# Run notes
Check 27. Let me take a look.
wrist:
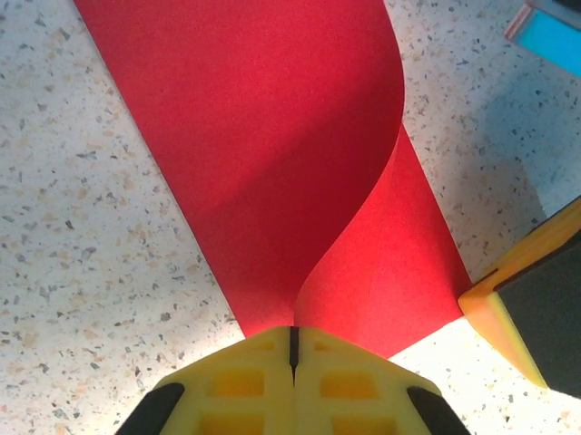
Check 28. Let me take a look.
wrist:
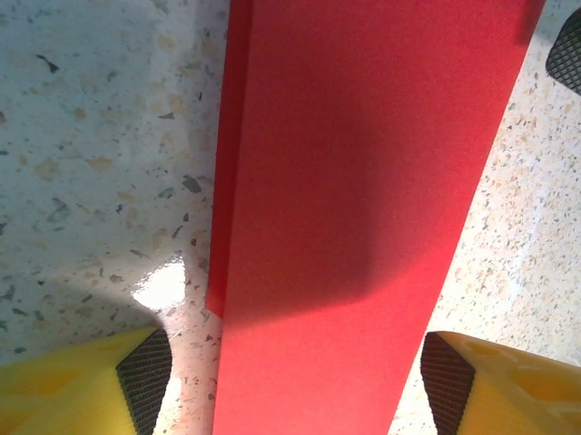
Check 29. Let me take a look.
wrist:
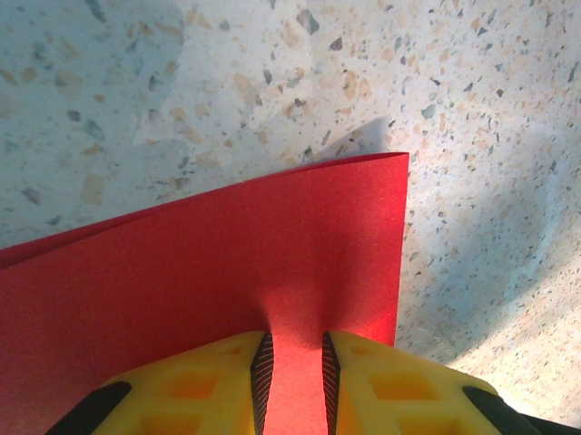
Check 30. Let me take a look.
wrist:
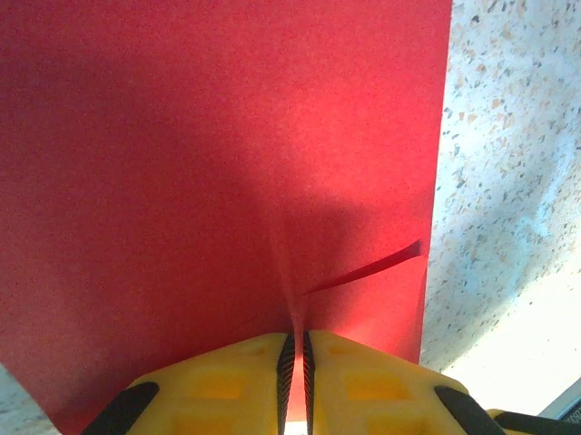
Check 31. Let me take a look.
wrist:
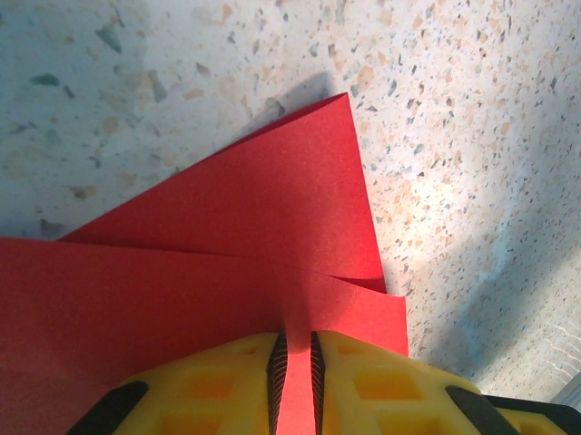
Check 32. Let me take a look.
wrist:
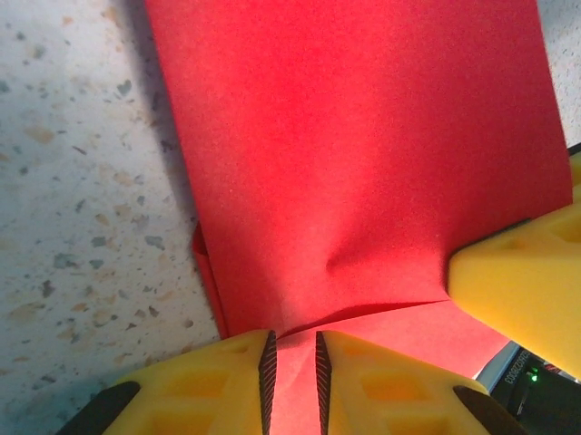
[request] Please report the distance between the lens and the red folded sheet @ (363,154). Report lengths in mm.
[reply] 81 mm
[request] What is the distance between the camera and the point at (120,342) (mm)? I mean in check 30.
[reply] 68 mm
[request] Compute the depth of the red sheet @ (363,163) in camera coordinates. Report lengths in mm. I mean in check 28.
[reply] 89 mm
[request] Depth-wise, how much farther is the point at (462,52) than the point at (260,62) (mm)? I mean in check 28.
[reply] 26 mm
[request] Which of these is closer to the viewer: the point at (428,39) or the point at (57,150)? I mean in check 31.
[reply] the point at (57,150)
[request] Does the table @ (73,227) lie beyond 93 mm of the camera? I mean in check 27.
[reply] yes
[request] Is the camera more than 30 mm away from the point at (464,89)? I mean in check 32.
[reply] yes
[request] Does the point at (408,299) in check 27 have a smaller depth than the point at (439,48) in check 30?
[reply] no
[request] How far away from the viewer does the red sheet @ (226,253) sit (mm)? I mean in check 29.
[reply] 74 mm
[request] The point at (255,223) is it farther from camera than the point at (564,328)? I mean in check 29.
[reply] no
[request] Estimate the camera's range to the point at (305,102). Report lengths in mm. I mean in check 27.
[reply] 139 mm
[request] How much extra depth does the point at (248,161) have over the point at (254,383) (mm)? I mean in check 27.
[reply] 66 mm
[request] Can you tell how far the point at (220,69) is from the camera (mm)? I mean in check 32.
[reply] 63 mm
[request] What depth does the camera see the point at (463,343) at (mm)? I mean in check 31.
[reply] 162 mm
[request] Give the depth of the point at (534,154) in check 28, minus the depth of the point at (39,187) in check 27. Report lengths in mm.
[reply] 26 mm
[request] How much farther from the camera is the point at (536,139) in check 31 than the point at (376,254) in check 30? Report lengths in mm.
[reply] 37 mm
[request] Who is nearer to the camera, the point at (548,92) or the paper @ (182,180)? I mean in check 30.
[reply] the paper @ (182,180)
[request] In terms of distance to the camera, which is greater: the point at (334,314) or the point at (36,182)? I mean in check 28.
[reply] the point at (334,314)
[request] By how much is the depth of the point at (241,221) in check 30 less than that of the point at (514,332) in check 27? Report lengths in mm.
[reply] 43 mm
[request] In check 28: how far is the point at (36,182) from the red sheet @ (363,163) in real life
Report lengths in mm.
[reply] 71 mm
